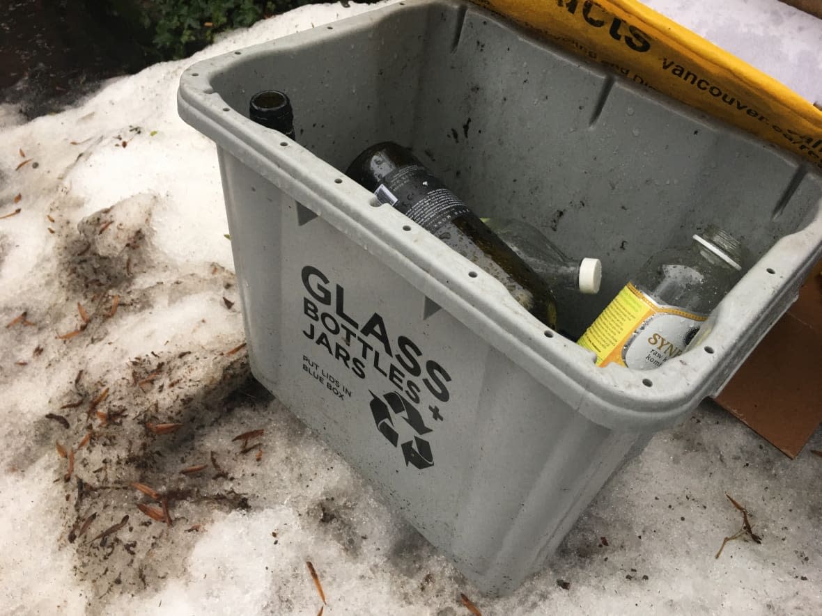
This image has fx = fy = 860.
<question>Please tell me the depth of the clear glass jar at [667, 302] as seen from the camera. (Unit: centimetres)</question>
<answer>I'd say 71.9 cm.</answer>
<question>Please tell me the depth of the green glass wine bottle at [450, 221] as seen from the camera. (Unit: centimetres)</question>
<answer>I'd say 71.1 cm.</answer>
<question>Please tell me the depth of the bottle label at [640, 330] as seen from the camera. (Unit: centimetres)</question>
<answer>I'd say 62.8 cm.</answer>
